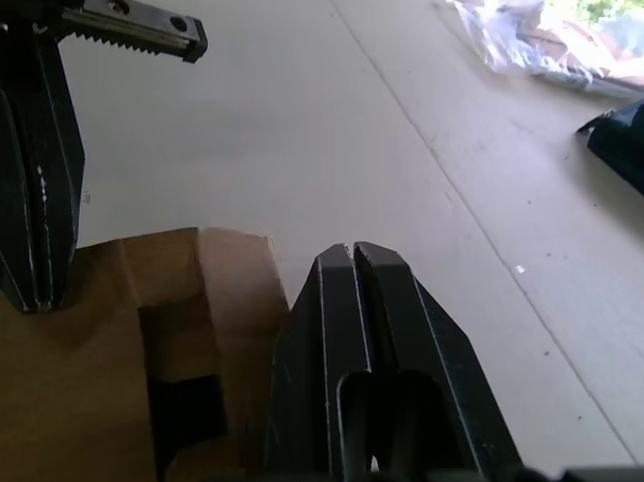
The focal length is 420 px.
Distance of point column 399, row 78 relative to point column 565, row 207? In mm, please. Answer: Around 165 millimetres, point to point.
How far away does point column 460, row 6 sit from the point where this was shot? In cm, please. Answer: Estimated at 47.5 centimetres.
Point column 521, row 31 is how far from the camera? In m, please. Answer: 0.447 metres.
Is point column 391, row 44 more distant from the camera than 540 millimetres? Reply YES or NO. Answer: NO
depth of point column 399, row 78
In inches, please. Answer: Close to 13.8 inches.
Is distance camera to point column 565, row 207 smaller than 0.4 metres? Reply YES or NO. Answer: YES
